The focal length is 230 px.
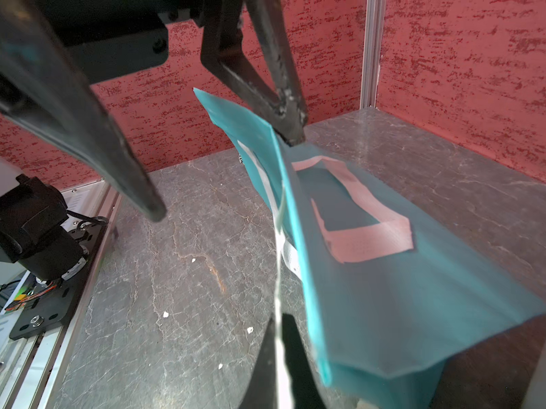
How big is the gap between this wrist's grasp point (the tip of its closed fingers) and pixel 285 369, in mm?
28

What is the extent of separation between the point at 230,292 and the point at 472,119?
0.56m

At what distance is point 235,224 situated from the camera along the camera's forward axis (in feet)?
1.33

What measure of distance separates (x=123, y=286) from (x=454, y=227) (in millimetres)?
490

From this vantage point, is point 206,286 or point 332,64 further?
point 332,64

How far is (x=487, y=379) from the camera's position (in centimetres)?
20.2

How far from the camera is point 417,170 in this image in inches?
17.02

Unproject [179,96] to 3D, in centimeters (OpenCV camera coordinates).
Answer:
(-23.4, -25.4, 57.6)

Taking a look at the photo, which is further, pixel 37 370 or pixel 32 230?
pixel 32 230

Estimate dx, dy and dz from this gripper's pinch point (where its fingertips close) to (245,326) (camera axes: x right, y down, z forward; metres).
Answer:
(-0.035, 0.085, 0.179)

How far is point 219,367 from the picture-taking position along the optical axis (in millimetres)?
247

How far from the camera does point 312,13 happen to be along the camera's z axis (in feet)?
1.84

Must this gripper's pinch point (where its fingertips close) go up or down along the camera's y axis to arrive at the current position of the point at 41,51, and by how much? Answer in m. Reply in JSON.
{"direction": "up", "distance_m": 0.082}

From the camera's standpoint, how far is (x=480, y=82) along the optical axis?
0.42 meters

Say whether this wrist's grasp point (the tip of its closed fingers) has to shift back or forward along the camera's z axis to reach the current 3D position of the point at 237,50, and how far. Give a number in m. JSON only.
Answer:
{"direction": "forward", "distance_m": 0.031}

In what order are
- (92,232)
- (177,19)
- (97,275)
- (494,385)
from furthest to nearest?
(92,232), (97,275), (494,385), (177,19)

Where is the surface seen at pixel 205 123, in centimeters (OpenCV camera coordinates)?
(-18.4, -20.7, 62.8)

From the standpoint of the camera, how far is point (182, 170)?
0.58 m

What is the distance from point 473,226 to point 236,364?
35.7cm

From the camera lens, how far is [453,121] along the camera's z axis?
500mm

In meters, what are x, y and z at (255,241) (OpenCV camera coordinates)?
(-0.029, 0.055, 0.369)

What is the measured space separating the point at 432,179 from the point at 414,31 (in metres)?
0.35

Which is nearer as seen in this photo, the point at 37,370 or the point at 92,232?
the point at 37,370

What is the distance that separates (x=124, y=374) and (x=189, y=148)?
1.688ft

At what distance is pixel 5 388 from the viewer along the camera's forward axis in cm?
26.9

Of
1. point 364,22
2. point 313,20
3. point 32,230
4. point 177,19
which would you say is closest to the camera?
point 177,19

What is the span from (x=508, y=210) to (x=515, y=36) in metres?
0.26
